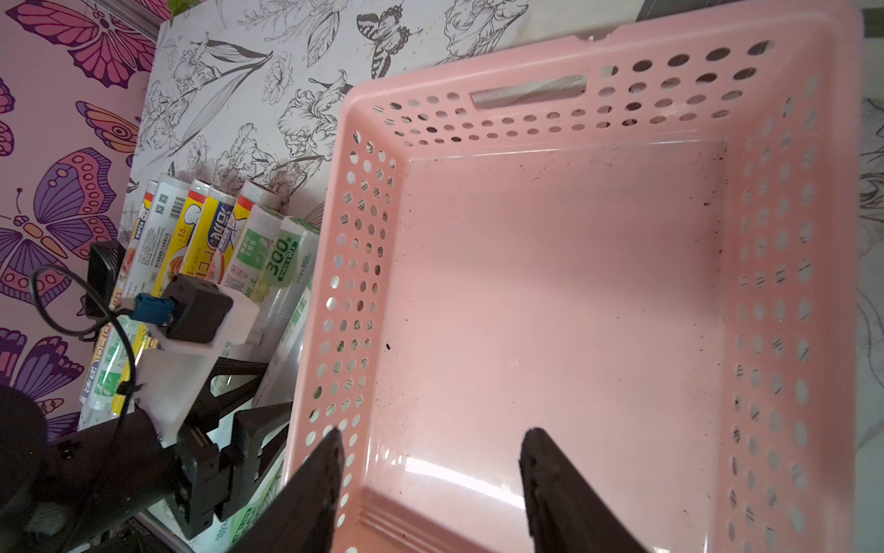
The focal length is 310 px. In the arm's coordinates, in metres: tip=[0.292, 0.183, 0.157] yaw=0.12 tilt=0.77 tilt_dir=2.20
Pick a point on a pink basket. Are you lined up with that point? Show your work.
Pink basket: pixel (587, 266)
Going straight down, the gripper lands at: (521, 384)
Offset right in the image ≈ 0.049 m
Offset up in the image ≈ 0.077 m
Image right, in the arm's axes = (cos(yaw), sin(yaw)) = (cos(0.12), sin(0.12)) = (0.993, 0.120)
Image up, in the arm's axes = (-sin(yaw), cos(yaw)) = (-0.120, 0.993)
Move = offset right * image right + offset up * image up = 0.049 * (0.993, 0.120) + 0.077 * (-0.120, 0.993) = (0.039, 0.082) m
Goal = tip + move = (0.292, 0.183) + (0.039, 0.082) = (0.331, 0.265) m
Length of the move = sqrt(0.039^2 + 0.082^2) = 0.091 m
Lined up (within 0.02 m)? 0.091 >= 0.02, so no
